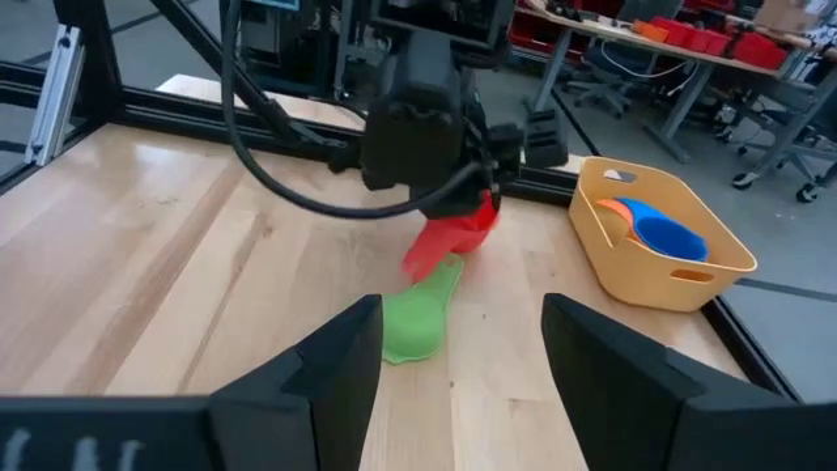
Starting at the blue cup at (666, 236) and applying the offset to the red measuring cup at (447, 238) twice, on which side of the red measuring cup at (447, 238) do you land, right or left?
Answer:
left
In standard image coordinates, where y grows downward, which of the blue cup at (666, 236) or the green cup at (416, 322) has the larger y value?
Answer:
the green cup
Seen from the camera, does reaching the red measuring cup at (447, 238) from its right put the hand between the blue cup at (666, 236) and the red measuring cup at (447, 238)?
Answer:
yes
